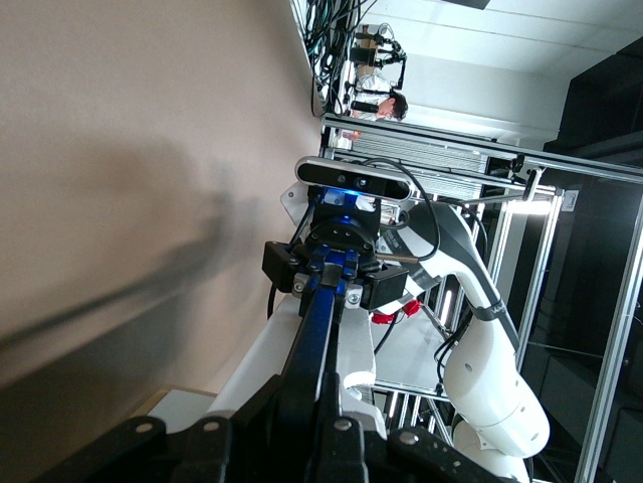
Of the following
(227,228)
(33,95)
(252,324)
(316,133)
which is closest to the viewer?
(33,95)

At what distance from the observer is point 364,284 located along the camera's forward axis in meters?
0.30

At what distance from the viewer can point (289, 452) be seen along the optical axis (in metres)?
0.13

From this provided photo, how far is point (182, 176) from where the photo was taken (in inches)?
14.27

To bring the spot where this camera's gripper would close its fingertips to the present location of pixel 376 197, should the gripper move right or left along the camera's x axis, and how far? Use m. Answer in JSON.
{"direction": "right", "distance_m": 0.056}

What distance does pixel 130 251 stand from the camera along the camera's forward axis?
0.976 ft

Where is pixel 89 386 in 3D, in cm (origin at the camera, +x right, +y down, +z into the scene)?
(-16.8, 10.1, 27.7)

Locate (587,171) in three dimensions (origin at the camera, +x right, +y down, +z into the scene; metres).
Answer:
(0.901, -0.254, 1.323)

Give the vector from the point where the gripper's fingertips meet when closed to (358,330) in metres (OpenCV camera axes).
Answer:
(0.031, -0.010, 0.075)

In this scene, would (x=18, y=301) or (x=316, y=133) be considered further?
(x=316, y=133)

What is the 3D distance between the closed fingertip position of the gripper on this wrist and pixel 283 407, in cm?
3.6

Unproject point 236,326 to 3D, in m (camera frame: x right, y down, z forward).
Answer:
(-0.153, 0.140, 0.675)

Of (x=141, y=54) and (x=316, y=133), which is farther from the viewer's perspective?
(x=316, y=133)

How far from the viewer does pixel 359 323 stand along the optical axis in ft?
0.82

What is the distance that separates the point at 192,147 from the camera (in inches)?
14.71

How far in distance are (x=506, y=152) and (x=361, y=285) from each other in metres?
1.26

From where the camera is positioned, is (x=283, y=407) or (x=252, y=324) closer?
(x=283, y=407)

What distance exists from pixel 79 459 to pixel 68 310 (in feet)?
0.56

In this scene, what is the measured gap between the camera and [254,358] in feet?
0.61

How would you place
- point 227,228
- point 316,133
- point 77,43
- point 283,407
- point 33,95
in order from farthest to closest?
point 316,133, point 227,228, point 77,43, point 33,95, point 283,407

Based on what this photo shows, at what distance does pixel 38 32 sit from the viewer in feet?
0.61

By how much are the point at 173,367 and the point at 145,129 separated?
0.26m

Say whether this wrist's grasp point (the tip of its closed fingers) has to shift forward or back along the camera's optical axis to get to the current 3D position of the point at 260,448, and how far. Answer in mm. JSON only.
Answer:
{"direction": "back", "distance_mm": 41}

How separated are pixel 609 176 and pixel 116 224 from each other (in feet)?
5.13

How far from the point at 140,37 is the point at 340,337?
24.0 centimetres

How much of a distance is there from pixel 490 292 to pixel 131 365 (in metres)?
0.50

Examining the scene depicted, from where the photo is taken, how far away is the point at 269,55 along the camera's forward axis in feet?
1.88
